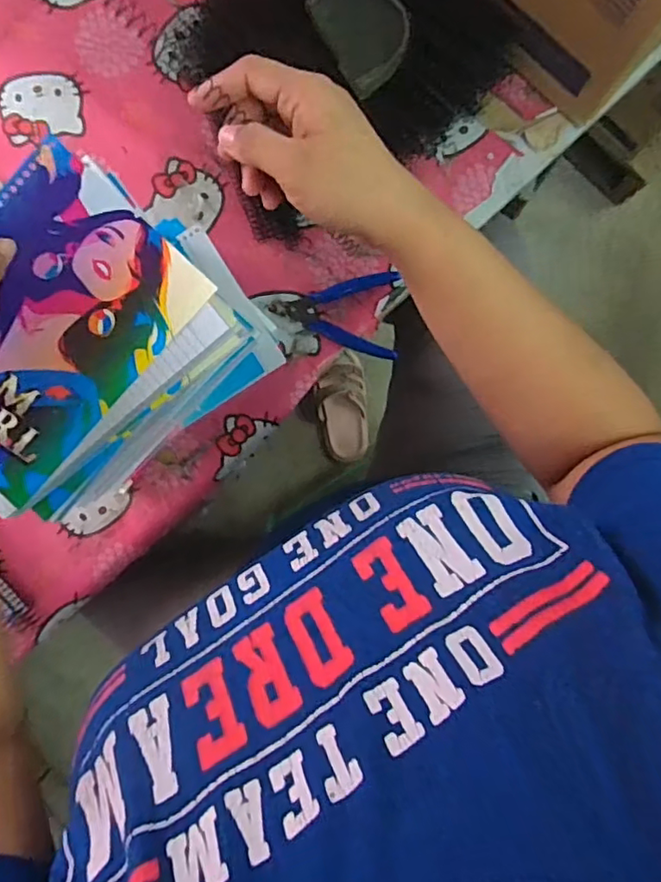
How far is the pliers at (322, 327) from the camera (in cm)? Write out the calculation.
Opposite edges: (268, 306), (394, 359)
Real size across the view ≈ 13.4 cm
Size in the image = √((394 - 268)² + (359 - 306)²) = 137 px
Focal length ≈ 580 px
Distance from the camera = focal length · real size / size in the image = 580 · 13.4 / 137 = 56.7 cm
